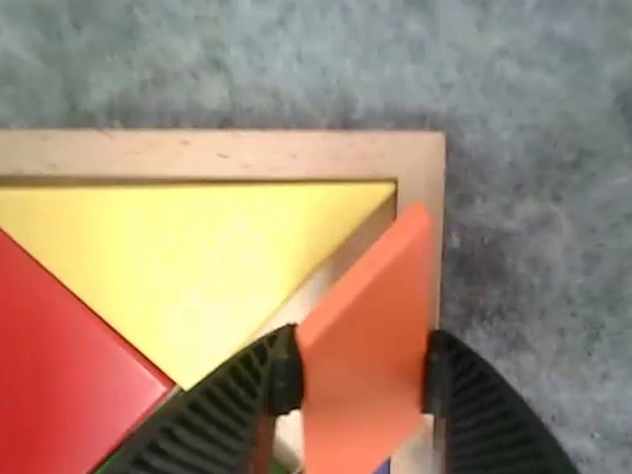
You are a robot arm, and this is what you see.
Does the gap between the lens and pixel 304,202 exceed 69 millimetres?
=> Yep.
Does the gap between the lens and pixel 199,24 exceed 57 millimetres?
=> Yep.
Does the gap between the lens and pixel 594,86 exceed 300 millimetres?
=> Nope.
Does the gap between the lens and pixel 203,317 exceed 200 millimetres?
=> Nope.
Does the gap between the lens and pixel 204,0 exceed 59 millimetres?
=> Yep.
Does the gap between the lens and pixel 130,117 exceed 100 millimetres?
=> Yep.
